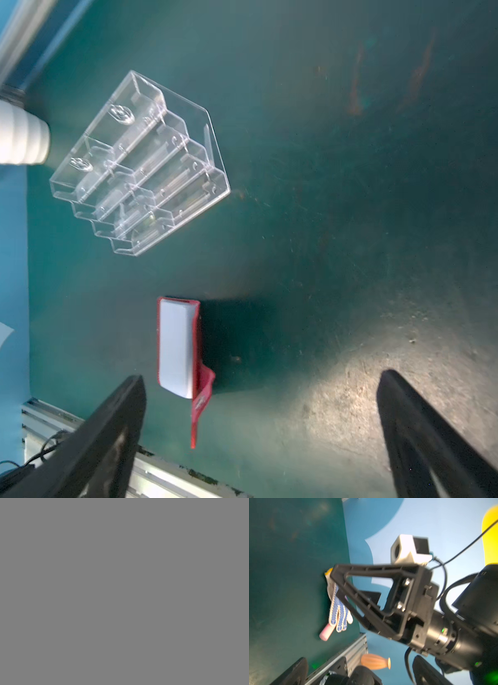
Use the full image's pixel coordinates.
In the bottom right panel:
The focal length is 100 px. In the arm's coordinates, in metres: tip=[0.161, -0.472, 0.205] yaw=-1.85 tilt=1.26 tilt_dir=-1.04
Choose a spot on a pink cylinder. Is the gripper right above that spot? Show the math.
Pink cylinder: at (326, 632)
Where the gripper would land: (254, 645)
Offset right in the image ≈ 0.144 m
Offset up in the image ≈ 0.017 m
Image right, in the arm's axes = (cos(yaw), sin(yaw)) = (cos(-1.85), sin(-1.85)) = (-0.276, -0.961)
Image up, in the arm's axes = (-sin(yaw), cos(yaw)) = (0.961, -0.276)
Move = offset right × image right + offset up × image up = 0.144 × (-0.276, -0.961) + 0.017 × (0.961, -0.276) = (-0.023, -0.143) m
Goal = tip + move = (0.161, -0.472) + (-0.023, -0.143) = (0.138, -0.615) m
Length of the move = √((-0.023)² + (-0.143)²) = 0.145 m
Lined up (within 0.02 m)? 0.145 ≥ 0.02, so no
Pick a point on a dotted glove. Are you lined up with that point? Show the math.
Dotted glove: at (339, 610)
Where the gripper would land: (254, 645)
Offset right in the image ≈ 0.172 m
Offset up in the image ≈ 0.079 m
Image right, in the arm's axes = (cos(yaw), sin(yaw)) = (cos(-1.85), sin(-1.85)) = (-0.276, -0.961)
Image up, in the arm's axes = (-sin(yaw), cos(yaw)) = (0.961, -0.276)
Move = offset right × image right + offset up × image up = 0.172 × (-0.276, -0.961) + 0.079 × (0.961, -0.276) = (0.028, -0.187) m
Goal = tip + move = (0.161, -0.472) + (0.028, -0.187) = (0.189, -0.659) m
Length of the move = √(0.028² + (-0.187)²) = 0.189 m
Lined up (within 0.02 m)? 0.189 ≥ 0.02, so no
